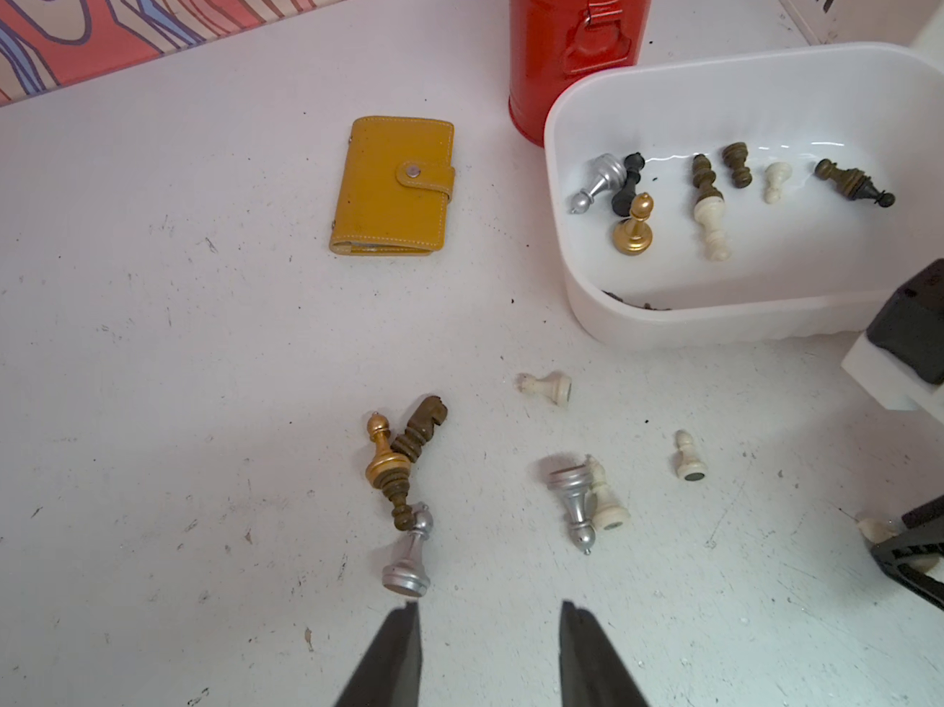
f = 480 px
Viewed in portrait after an anticlockwise quarter-turn, does the storage box at x=727, y=322 lie toward the top or bottom? Answer: Top.
Told to pick the object farther left in the photo, which should the robot choose: the red cup or the silver pawn at x=405, y=563? Answer: The silver pawn.
If this photo were printed on clear film and viewed from the front, would the yellow wallet be on the right or left of the red cup? Answer: Left.
Of the two sideways gaps around the storage box at x=727, y=322, is the gap to the left border the larger one? Answer: Yes.
